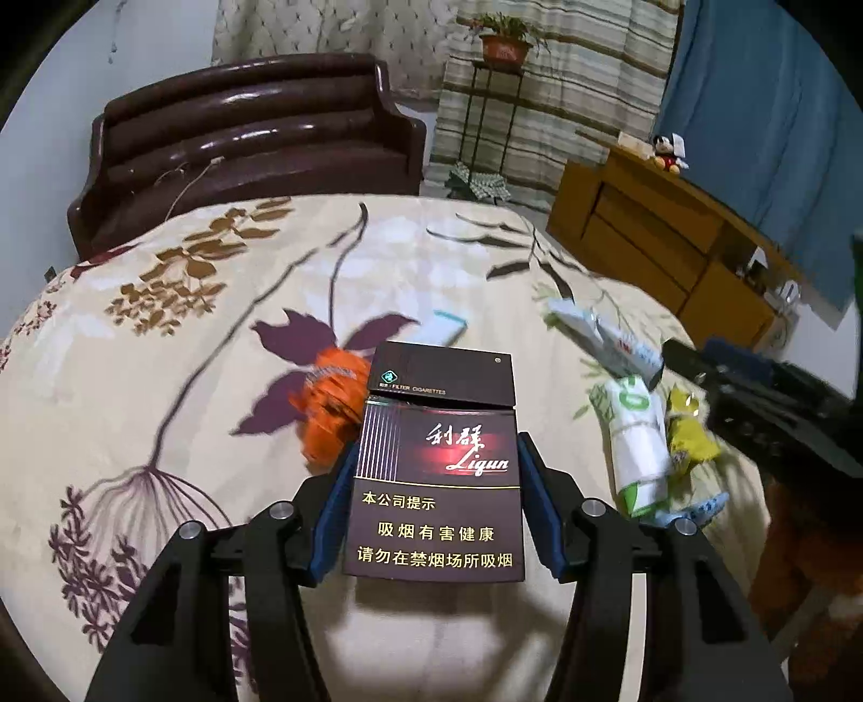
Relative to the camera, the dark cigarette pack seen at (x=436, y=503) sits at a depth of 9.5cm.
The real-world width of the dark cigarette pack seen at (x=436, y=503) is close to 5.2cm.
